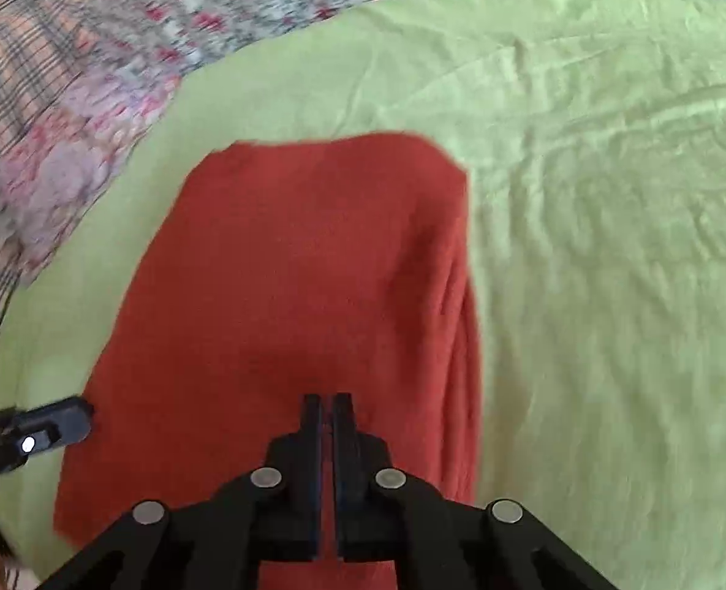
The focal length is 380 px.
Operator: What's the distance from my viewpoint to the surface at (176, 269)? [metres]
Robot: 0.205 m
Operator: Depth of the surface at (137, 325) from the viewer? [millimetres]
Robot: 194 mm
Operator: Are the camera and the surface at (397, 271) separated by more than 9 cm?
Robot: yes
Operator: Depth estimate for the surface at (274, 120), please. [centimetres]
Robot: 33.5 cm
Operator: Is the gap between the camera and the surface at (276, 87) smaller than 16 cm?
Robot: no
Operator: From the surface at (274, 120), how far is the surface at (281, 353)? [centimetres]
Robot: 27.3 cm
